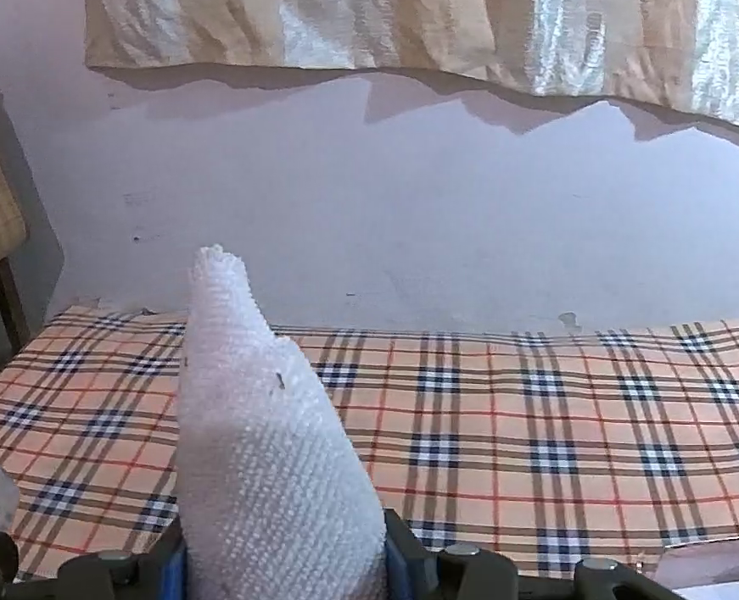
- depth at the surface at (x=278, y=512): 10.4 centimeters
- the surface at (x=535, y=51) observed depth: 88.5 centimeters
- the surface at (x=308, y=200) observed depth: 108.2 centimeters
